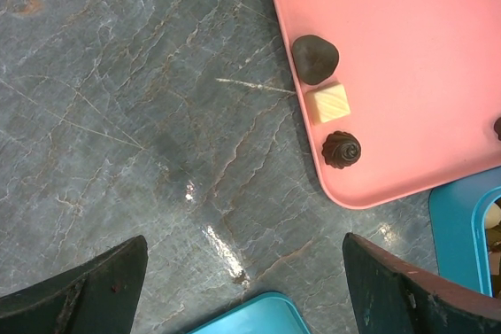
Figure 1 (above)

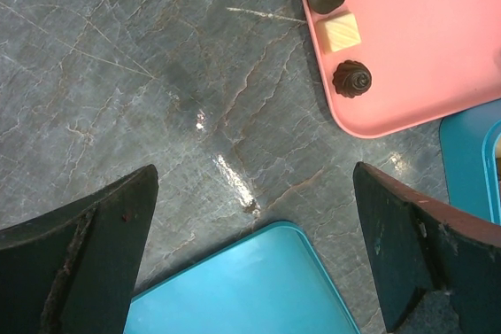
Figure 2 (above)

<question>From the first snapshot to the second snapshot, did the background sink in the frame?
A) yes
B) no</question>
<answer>B)</answer>
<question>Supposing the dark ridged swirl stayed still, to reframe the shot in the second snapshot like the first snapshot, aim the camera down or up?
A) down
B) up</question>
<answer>B)</answer>
